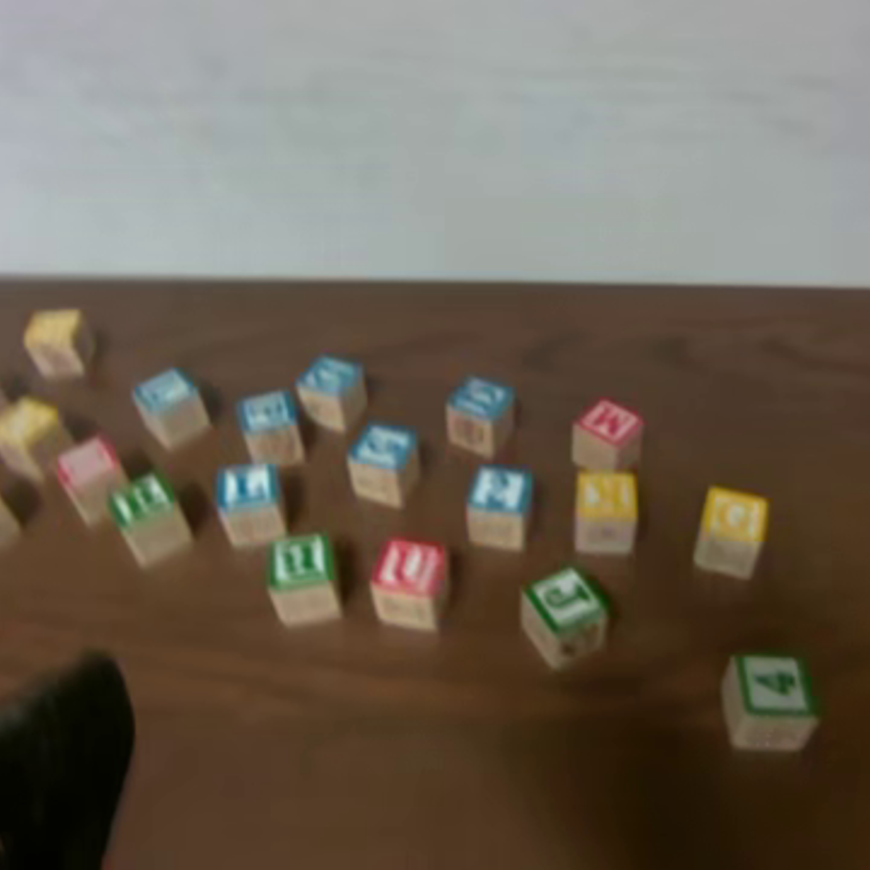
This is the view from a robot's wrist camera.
The cube at (767, 687) is at a depth of 33 cm.
The span of the cube at (767, 687) from edge to edge is 4 cm.
